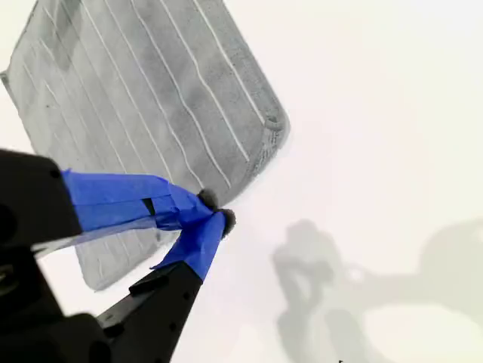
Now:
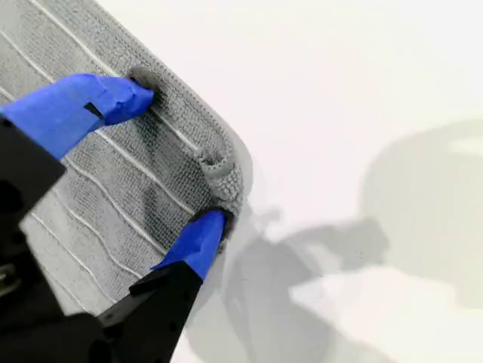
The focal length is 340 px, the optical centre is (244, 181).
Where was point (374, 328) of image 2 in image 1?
[339, 267]
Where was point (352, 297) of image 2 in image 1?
[332, 244]
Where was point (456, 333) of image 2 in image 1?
[388, 284]
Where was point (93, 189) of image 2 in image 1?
[196, 133]
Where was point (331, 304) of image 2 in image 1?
[318, 245]
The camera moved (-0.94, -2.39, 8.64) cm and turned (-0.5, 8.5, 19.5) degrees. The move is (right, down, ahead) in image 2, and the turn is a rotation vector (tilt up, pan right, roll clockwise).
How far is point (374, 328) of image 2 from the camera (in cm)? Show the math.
In image 1: (339, 267)
Lens distortion: small
Corrected for the turn = (339, 267) rotated by (0.5, -8.5, -19.5) degrees = (309, 234)
Parallax in y = 234 - 328 = -94 px
Pixels from centre = 234 - 181 = 53 px
Depth = (focal length * move down - pixels from centre * move ahead) / parallax = (340 * (-2.39) - 53 * 8.64) / (-94) = (-812.6 - 457.92) / (-94) = -1270.52 / (-94) = 13.5 cm
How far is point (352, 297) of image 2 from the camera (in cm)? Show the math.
In image 1: (332, 244)
Lens distortion: small
Corrected for the turn = (332, 244) rotated by (0.5, -8.5, -19.5) degrees = (295, 216)
Parallax in y = 216 - 297 = -81 px
Pixels from centre = 216 - 181 = 35 px
Depth = (focal length * move down - pixels from centre * move ahead) / parallax = (340 * (-2.39) - 35 * 8.64) / (-81) = (-812.6 - 302.4) / (-81) = -1115 / (-81) = 13.8 cm
